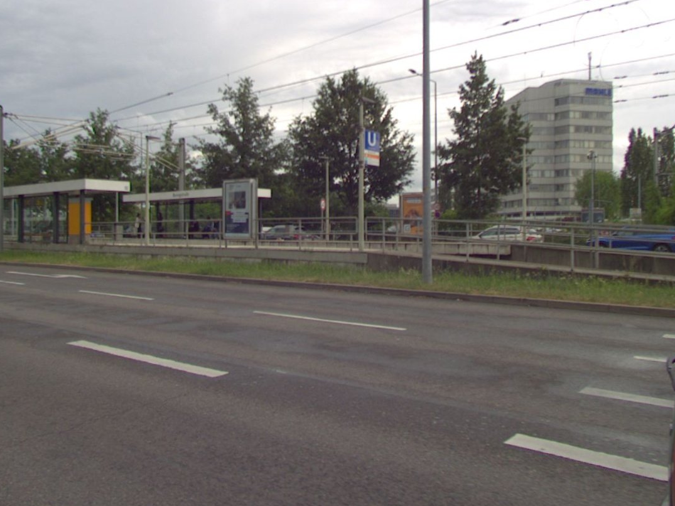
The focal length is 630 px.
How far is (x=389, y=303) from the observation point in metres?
11.8

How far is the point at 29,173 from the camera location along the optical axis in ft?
253

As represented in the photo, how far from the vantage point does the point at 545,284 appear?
1250 centimetres

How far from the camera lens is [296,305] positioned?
462 inches

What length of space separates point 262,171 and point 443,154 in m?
17.5

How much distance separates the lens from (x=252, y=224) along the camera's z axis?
19.4m

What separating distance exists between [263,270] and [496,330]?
9.62 metres

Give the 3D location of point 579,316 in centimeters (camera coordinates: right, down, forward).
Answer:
(378, 96, 1002)

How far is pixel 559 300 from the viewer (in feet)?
36.2

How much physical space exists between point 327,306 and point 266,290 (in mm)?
3297

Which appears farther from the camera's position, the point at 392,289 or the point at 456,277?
the point at 456,277

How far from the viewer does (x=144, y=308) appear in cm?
1152

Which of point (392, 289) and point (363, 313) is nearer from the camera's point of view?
point (363, 313)

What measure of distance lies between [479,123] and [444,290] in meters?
31.1

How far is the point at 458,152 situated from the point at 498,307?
2994cm

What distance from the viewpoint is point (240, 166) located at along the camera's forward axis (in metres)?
53.6

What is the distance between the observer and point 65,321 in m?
9.97

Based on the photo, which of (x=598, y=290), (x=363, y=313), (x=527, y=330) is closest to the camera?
(x=527, y=330)

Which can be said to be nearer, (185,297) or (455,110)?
(185,297)

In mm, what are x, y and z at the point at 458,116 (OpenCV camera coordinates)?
(7773, -8542, 40282)

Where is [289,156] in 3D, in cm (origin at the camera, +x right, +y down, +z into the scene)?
(-419, -819, 5401)

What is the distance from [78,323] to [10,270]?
15042 mm

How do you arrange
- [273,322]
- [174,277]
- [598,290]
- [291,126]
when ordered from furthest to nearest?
[291,126], [174,277], [598,290], [273,322]
